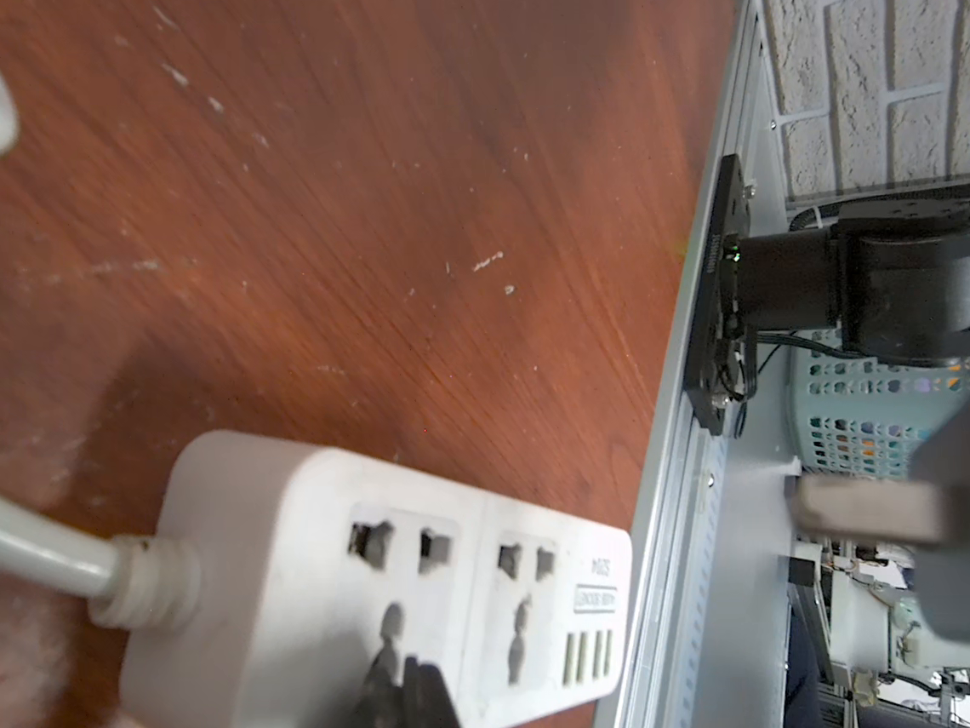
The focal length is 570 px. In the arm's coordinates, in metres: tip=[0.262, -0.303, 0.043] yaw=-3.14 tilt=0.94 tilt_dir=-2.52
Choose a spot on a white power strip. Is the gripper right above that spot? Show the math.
White power strip: pixel (345, 550)
Where the gripper would land: (282, 616)
Gap right in the picture ≈ -0.011 m (as if seen from straight overhead; perspective puts the point's pixel right of the landing spot)
Gap up in the picture ≈ 0.022 m
Picture right, in the arm's axes = (cos(yaw), sin(yaw)) = (cos(-3.14), sin(-3.14)) = (-1.000, -0.002)
Picture up, in the arm's axes = (-sin(yaw), cos(yaw)) = (0.002, -1.000)
Move = gap right × picture right + gap up × picture up = -0.011 × (-1.000, -0.002) + 0.022 × (0.002, -1.000) = (0.011, -0.022) m
New position = tip + move = (0.262, -0.303) + (0.011, -0.022) = (0.273, -0.325) m
Distance to move = √(0.011² + (-0.022)²) = 0.025 m
Lined up (within 0.02 m)? 0.025 ≥ 0.02, so no
